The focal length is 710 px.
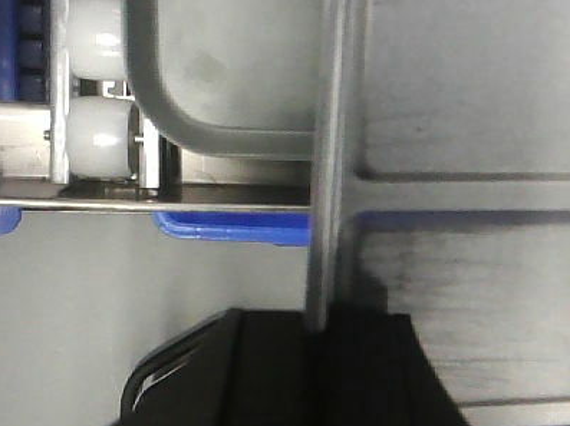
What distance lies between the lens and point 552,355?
146 millimetres

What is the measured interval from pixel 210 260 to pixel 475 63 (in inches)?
36.01

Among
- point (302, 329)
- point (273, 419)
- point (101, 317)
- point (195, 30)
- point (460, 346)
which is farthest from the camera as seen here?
point (101, 317)

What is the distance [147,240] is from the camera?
39.91 inches

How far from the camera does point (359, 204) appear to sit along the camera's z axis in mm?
129

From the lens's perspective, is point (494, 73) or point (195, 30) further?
point (195, 30)

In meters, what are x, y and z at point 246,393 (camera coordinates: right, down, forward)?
(-0.005, 0.024, 0.094)

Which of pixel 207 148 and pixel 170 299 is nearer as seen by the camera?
pixel 207 148

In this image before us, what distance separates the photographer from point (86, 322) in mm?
1027

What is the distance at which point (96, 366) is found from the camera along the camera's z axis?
3.401 feet

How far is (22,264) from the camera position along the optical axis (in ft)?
3.298

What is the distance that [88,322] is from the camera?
102.7 cm

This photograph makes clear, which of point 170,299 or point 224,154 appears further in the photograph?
point 170,299

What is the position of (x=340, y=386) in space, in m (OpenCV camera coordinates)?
(0.007, 0.023, 0.093)

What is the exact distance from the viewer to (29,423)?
1.034 m

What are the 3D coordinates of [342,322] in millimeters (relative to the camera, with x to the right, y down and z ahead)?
(9, 17, 113)

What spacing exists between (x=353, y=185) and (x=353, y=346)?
0.034 meters

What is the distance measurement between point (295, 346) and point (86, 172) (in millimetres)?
205

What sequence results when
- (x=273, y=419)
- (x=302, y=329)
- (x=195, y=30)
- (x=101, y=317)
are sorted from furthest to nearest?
(x=101, y=317), (x=195, y=30), (x=302, y=329), (x=273, y=419)

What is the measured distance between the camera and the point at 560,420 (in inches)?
5.92

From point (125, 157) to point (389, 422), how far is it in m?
0.225

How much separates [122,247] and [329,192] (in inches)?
36.22

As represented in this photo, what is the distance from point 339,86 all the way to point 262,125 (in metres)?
0.152
